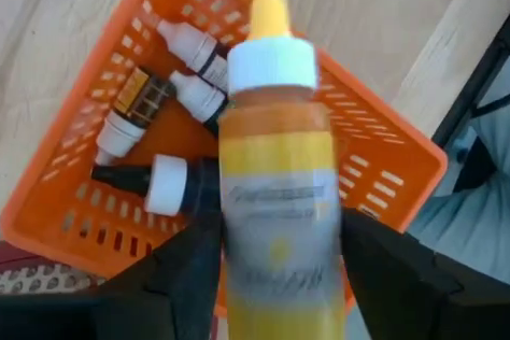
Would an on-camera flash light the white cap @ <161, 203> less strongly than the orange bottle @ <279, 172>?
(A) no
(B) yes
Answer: B
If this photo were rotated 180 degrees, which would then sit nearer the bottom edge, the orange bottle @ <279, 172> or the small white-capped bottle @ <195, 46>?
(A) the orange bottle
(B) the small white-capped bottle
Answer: B
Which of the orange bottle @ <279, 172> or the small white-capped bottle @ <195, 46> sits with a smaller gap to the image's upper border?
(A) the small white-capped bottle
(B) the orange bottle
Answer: A
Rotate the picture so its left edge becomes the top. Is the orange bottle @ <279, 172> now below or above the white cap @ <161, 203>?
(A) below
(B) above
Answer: A
